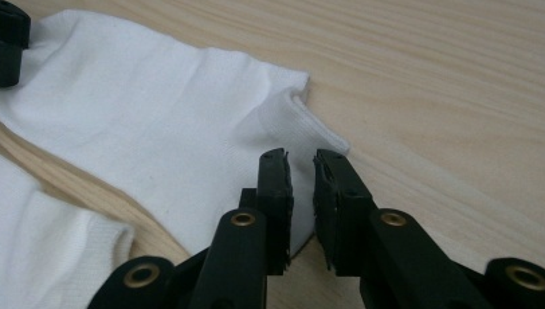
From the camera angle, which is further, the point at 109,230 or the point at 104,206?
the point at 104,206

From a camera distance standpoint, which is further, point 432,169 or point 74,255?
point 432,169

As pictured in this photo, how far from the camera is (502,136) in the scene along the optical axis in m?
0.12

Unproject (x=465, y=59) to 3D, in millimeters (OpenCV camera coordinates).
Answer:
(97, -48, 145)

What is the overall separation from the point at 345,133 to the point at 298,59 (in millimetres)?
50

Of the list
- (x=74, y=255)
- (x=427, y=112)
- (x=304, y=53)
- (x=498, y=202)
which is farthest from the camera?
(x=304, y=53)

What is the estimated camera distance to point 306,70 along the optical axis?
148 millimetres

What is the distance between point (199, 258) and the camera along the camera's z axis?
64 mm

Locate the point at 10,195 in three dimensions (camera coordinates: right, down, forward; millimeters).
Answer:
(-105, 16, 117)

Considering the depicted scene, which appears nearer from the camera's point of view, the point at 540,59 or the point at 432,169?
the point at 432,169

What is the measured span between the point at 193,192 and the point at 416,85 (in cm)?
11.4

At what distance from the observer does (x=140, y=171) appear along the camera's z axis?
4.14 inches

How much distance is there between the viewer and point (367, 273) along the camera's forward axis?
6.9cm

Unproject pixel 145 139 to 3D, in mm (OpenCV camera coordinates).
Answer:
(-49, -6, 113)

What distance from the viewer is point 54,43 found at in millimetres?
162

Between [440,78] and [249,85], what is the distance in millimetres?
93

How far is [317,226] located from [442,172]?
6.3 centimetres

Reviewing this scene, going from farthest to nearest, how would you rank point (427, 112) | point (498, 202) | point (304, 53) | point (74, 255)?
point (304, 53), point (427, 112), point (498, 202), point (74, 255)

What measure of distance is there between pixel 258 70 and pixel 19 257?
0.381 ft

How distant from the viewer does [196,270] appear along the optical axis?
0.06m

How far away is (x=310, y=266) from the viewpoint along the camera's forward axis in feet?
0.33

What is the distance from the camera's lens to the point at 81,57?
0.15m

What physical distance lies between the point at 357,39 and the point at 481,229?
107 millimetres
